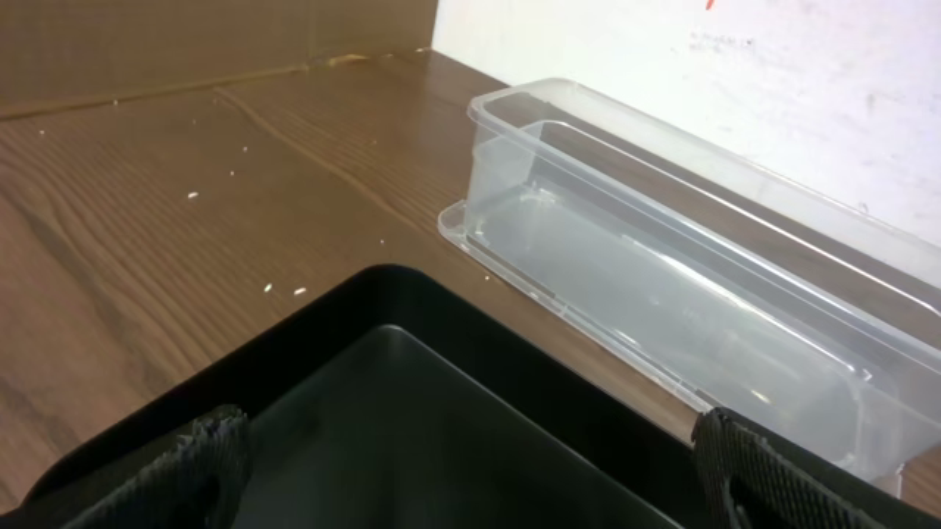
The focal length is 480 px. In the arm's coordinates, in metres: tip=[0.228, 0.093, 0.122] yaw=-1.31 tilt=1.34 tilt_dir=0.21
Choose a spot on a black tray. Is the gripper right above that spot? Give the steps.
Black tray: at (430, 426)
Where the gripper would land: below the picture
Error right in the picture ~ 0.006 m
Error up in the picture ~ 0.081 m
Picture right, in the arm's axes = (cos(yaw), sin(yaw)) = (cos(-1.31), sin(-1.31)) = (0.258, -0.966)
Picture up, in the arm's axes = (-sin(yaw), cos(yaw)) = (0.966, 0.258)
Move = error right * picture right + error up * picture up = 0.006 * (0.258, -0.966) + 0.081 * (0.966, 0.258) = (0.080, 0.015) m
Goal = tip + move = (0.228, 0.093) + (0.080, 0.015) = (0.308, 0.108) m
Distance to move = sqrt(0.080**2 + 0.015**2) = 0.081 m
Lined up (within 0.02 m)? 0.081 >= 0.02, so no
